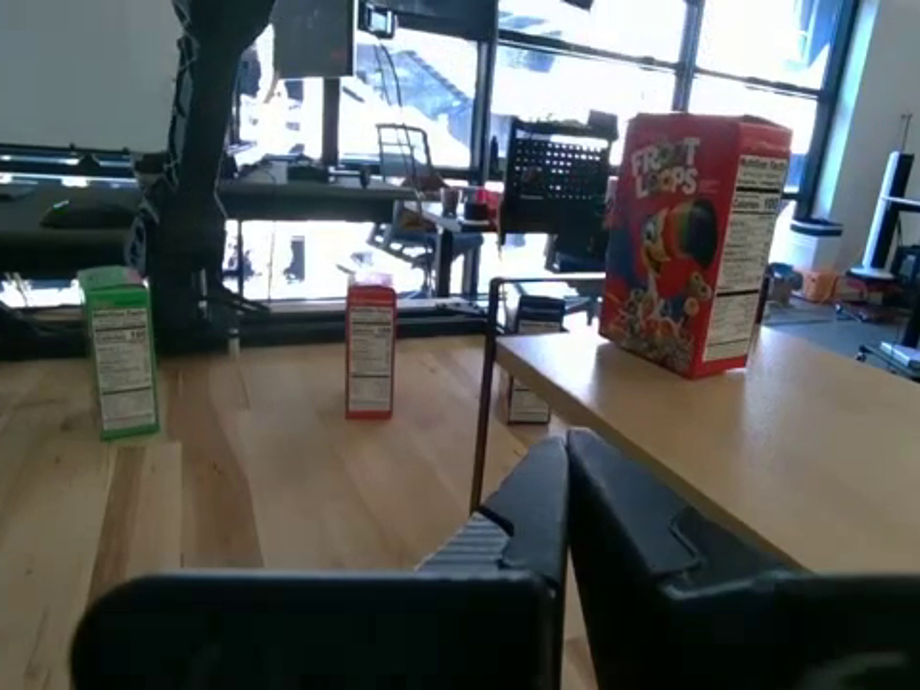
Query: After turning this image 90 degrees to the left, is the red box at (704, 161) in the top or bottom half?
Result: top
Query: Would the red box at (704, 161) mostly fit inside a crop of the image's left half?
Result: no
